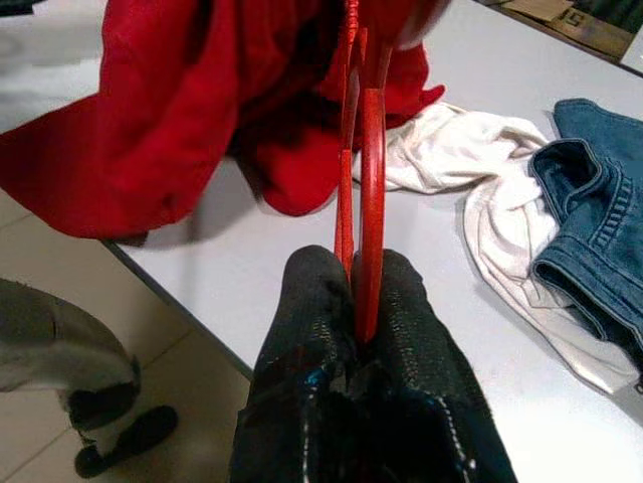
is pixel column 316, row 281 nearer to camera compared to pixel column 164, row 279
Yes
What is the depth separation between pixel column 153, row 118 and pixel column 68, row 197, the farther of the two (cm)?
Roughly 5.3 cm
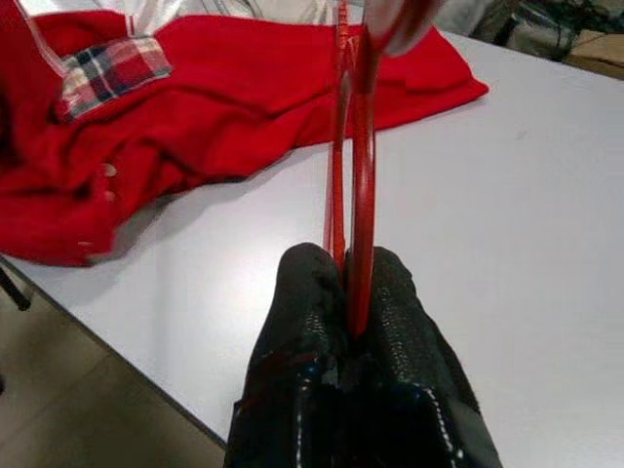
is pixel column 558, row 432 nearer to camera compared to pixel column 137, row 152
Yes
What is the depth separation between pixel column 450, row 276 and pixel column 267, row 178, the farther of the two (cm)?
Roughly 5.9 cm
